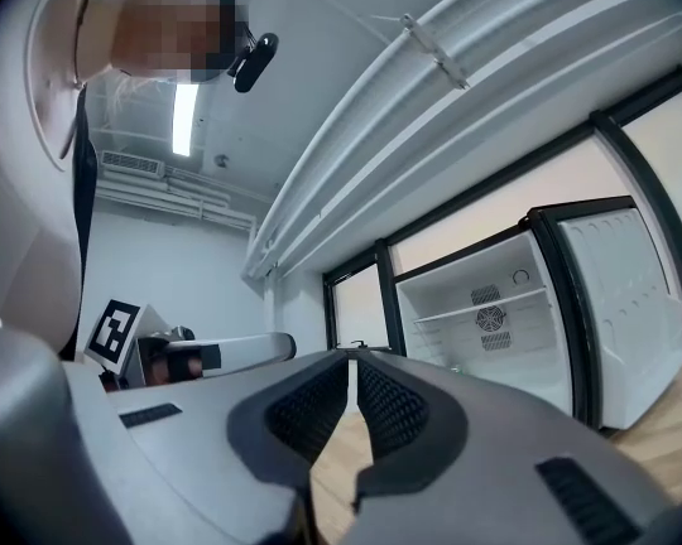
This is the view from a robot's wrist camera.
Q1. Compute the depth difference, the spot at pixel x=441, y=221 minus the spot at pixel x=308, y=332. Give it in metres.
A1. Roughly -0.81 meters.

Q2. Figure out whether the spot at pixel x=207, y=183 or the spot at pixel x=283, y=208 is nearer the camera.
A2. Pretty sure it's the spot at pixel x=283, y=208.

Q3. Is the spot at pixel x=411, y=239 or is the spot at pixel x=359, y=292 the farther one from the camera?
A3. I think the spot at pixel x=359, y=292.

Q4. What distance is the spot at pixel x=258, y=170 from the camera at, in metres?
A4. The camera is 2.44 meters from the spot at pixel x=258, y=170.

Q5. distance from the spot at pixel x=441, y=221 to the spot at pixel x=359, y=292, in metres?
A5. approx 0.94 meters

